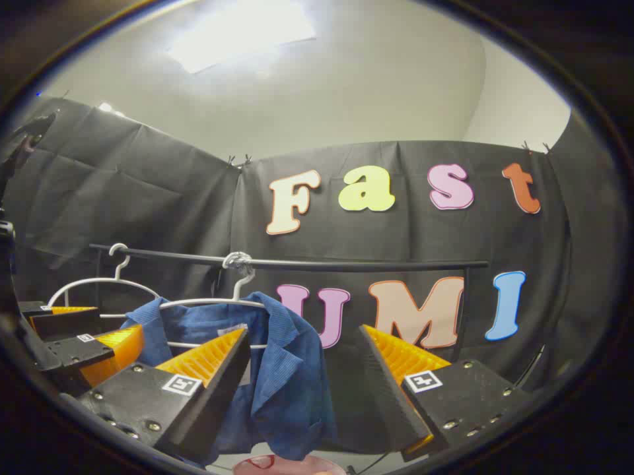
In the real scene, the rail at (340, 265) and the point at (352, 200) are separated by 56.5 cm, point to point.
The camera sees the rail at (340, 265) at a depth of 35.4 cm.
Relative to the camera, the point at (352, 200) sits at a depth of 85.8 cm.
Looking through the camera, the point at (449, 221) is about 67.9 cm away.
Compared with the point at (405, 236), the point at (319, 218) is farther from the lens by 16.1 cm.
